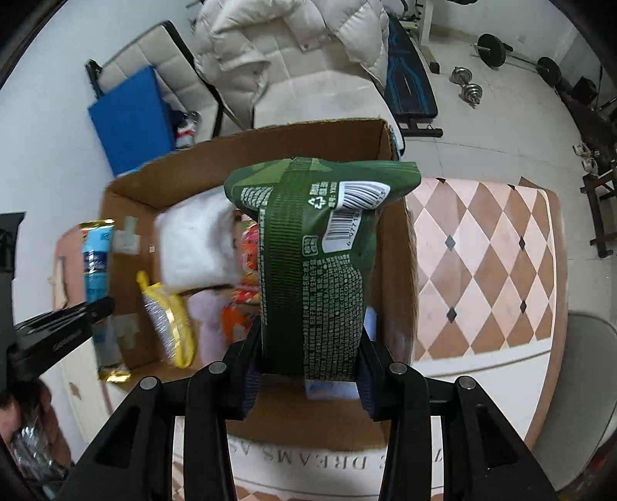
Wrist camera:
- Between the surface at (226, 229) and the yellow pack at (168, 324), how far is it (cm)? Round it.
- The distance is about 14 cm.
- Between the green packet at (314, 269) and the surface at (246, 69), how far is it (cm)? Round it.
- The distance is about 69 cm.
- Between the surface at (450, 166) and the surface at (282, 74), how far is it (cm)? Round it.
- The distance is about 80 cm.
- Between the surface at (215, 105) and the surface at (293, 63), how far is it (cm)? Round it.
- The distance is about 31 cm.
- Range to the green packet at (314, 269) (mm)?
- The depth is 81 mm.
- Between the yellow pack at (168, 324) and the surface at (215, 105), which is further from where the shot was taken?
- The surface at (215, 105) is further away.
